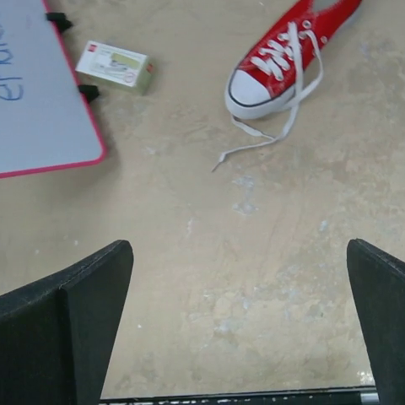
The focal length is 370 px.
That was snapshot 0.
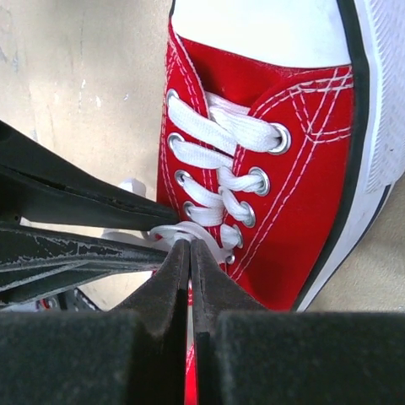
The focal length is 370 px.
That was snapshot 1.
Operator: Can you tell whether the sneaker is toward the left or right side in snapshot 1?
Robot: Right
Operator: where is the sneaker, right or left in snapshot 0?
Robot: Right
